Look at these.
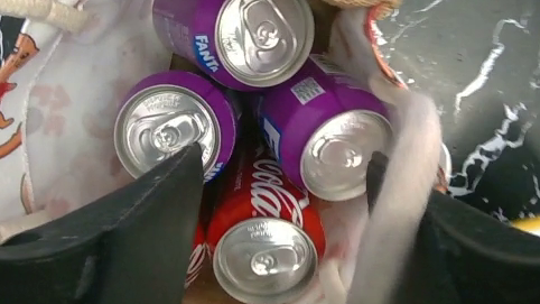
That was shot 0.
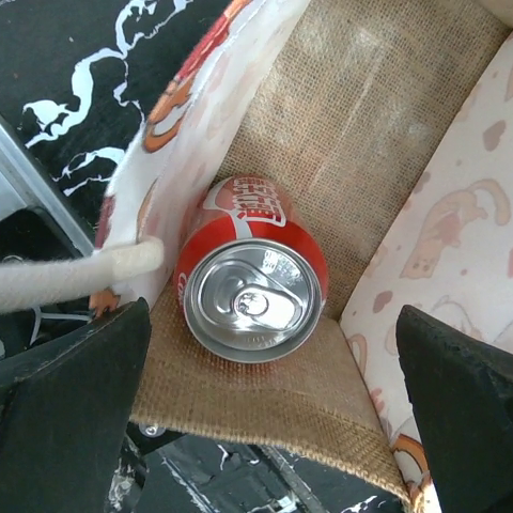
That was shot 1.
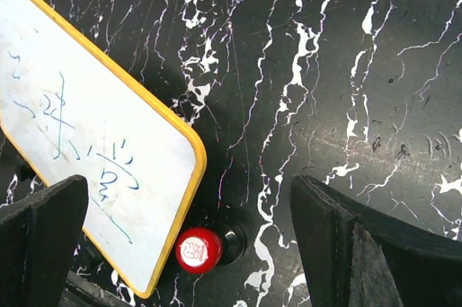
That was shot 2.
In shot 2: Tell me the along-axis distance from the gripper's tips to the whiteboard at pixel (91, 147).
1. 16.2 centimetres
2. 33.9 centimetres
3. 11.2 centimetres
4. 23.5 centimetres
3
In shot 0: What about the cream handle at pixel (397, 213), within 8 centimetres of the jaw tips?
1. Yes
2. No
1
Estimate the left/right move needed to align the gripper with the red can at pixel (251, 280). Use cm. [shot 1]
Left 0.7 centimetres
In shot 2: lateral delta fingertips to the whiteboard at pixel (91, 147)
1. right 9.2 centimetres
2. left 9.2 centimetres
2
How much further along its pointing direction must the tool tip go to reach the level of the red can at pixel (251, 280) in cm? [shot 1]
1.5 centimetres
